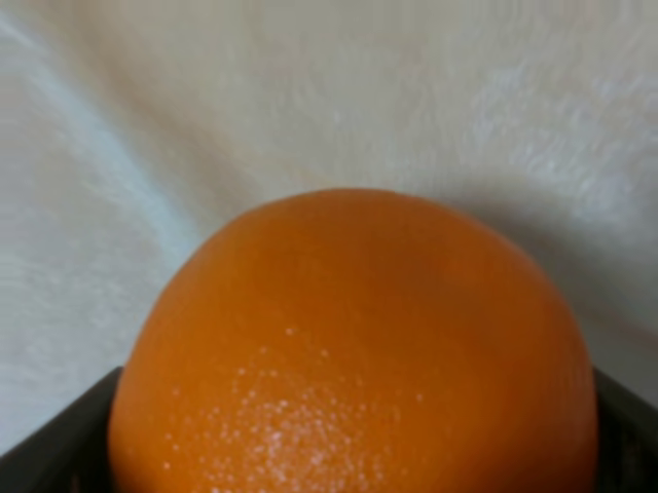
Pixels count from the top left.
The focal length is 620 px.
What distance separates pixel (634,389) from the camera?
1) 29.0 inches
2) 7.4 inches
3) 57.5 inches
4) 14.7 inches
2) 7.4 inches
I'd like to know how much farther pixel (114,67) is than pixel (535,434) from where the camera is.
1) 5.0 inches
2) 3.2 inches
3) 2.1 inches
2) 3.2 inches
How far away does pixel (550,263) sit from the point where this was shot?
1) 25.6 inches
2) 16.4 inches
3) 6.8 inches
4) 10.5 inches
3) 6.8 inches
Say which is nearer to the lens: pixel (15,273) or pixel (562,131).
1) pixel (15,273)
2) pixel (562,131)
2) pixel (562,131)
